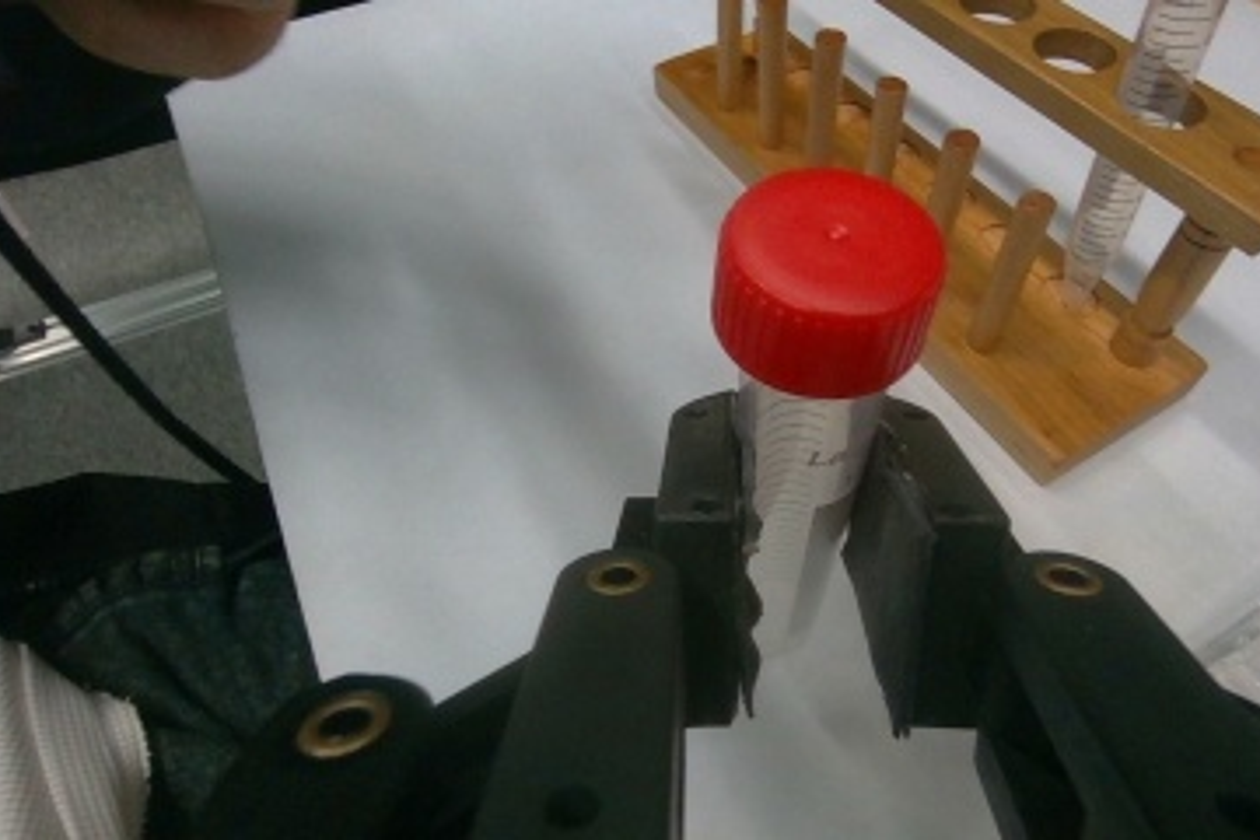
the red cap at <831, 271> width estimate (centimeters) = 1.9
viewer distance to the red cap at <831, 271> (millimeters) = 67
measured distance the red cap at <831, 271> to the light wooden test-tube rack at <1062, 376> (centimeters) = 19.2
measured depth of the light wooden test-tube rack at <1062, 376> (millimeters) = 234
